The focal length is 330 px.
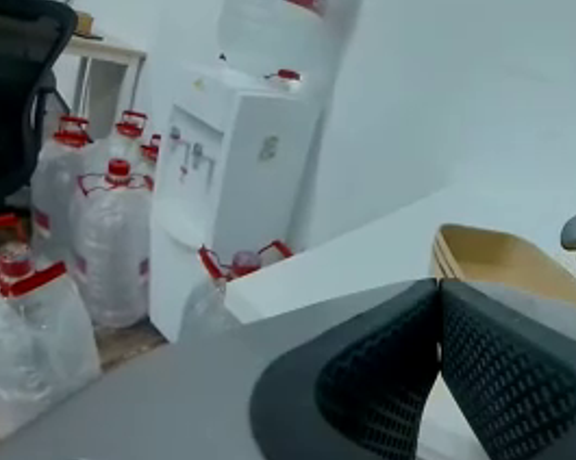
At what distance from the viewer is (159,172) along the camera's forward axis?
3.243 ft

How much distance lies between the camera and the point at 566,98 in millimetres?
479

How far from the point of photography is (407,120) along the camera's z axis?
29.69 inches

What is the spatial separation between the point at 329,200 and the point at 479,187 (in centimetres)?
44.0

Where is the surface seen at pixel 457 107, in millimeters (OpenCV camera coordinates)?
(381, -276, 656)

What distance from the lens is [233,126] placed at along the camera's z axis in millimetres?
746

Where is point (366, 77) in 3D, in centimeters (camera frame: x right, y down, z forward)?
(18.9, -40.5, 80.9)

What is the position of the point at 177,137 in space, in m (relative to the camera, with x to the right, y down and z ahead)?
(-0.299, -0.225, 0.899)

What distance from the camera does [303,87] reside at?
2.974 ft

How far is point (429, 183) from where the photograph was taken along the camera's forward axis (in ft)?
2.477

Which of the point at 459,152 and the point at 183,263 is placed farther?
the point at 183,263

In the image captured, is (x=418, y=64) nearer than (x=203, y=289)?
Yes

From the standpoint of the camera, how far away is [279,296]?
0.284 meters

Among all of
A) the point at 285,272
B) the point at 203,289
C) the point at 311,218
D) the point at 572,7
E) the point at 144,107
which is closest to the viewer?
the point at 285,272

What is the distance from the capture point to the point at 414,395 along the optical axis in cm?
10.3

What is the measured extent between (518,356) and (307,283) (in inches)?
9.47

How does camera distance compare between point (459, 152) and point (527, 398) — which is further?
point (459, 152)

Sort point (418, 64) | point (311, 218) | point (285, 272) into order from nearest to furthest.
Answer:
point (285, 272)
point (418, 64)
point (311, 218)

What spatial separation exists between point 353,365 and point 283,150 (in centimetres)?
85.0

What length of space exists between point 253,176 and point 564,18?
0.844 metres

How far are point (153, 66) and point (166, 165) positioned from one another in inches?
38.53

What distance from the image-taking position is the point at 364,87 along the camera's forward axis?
32.28 inches

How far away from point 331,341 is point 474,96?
0.744 metres
